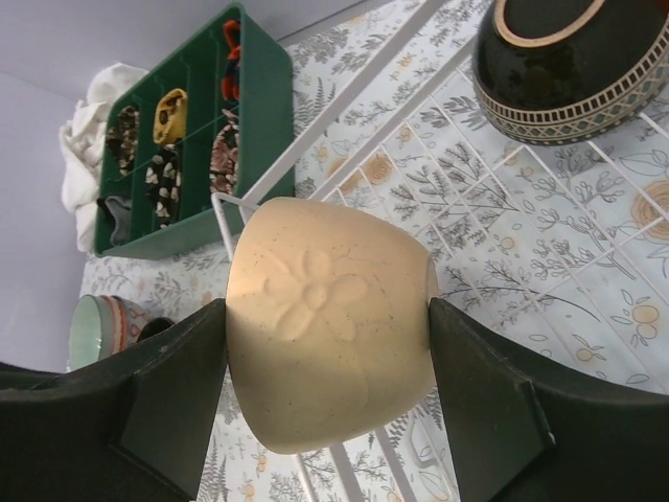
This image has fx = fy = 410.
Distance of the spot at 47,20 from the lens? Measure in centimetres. 55.9
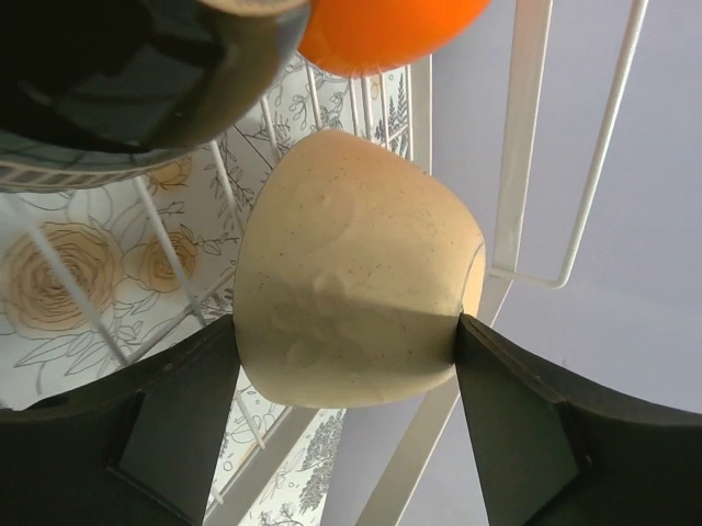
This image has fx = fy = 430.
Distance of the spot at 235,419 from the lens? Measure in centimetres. 24.3
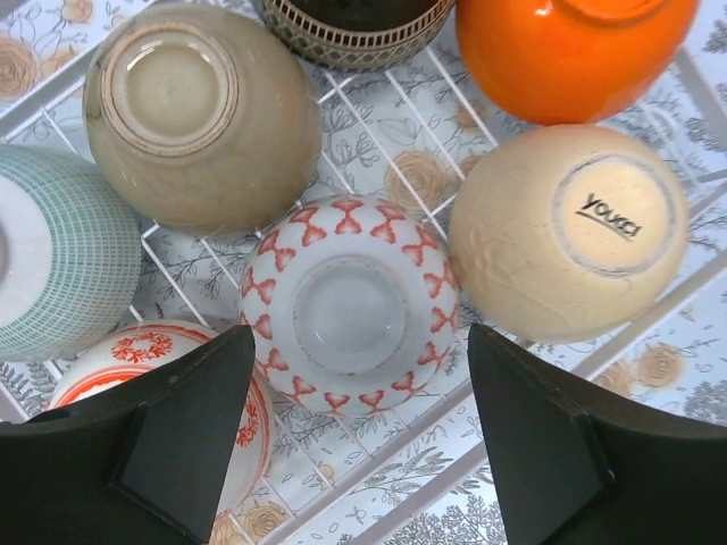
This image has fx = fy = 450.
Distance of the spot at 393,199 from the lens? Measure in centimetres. 28.3
